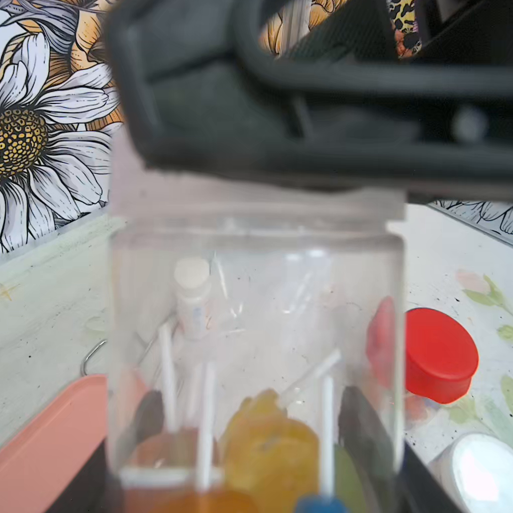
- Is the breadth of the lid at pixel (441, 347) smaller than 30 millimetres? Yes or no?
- no
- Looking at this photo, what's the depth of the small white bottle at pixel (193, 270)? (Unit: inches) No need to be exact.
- Somewhere near 2 inches.
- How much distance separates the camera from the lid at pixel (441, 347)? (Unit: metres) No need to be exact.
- Somewhere near 0.29 metres.
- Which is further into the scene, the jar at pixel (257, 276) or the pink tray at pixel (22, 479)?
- The pink tray is further.
